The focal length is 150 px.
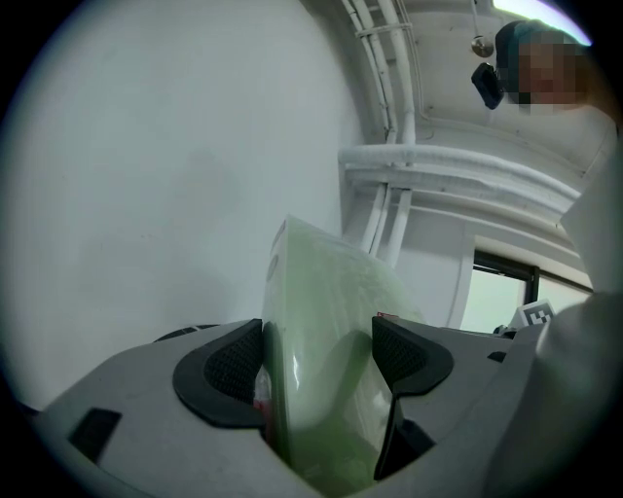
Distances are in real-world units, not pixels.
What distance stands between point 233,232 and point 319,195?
600 millimetres

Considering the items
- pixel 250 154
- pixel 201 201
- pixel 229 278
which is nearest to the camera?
pixel 201 201

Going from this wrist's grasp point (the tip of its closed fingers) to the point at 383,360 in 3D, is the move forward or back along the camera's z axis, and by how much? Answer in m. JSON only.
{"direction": "back", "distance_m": 0.036}

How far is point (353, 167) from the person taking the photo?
1.086 m

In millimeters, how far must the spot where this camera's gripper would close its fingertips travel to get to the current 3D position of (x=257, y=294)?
676

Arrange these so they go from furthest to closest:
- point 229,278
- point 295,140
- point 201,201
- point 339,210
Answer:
point 339,210
point 295,140
point 229,278
point 201,201

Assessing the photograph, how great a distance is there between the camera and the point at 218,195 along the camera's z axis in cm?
44.8

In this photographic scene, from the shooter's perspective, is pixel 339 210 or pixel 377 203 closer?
pixel 377 203

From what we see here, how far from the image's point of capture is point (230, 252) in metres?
0.539

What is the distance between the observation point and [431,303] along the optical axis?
84.7 cm

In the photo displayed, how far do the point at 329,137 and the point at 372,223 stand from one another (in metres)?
0.670

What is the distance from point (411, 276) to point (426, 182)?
69.1 cm

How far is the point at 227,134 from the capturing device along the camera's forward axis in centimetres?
39.6

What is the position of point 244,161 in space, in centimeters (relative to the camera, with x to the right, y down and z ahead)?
(-26.2, -33.0, 48.6)

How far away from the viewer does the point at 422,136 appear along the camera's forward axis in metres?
1.040

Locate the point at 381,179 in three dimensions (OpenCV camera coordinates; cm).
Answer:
(51.7, -52.5, 100.7)

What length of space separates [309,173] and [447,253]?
113.6 centimetres

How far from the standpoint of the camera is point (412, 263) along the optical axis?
1.001 meters

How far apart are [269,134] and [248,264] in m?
0.575

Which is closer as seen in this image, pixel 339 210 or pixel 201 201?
pixel 201 201

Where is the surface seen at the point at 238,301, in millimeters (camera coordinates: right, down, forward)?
(-343, 242, 606)

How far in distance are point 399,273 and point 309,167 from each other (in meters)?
0.981

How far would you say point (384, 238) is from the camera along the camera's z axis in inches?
42.32

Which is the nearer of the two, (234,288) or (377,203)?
(234,288)

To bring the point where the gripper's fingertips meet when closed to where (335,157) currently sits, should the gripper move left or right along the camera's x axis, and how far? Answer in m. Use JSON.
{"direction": "right", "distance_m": 0.150}

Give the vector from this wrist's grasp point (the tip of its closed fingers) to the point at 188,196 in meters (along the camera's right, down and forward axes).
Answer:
(-0.401, -0.214, 0.257)

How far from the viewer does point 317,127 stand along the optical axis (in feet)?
2.420
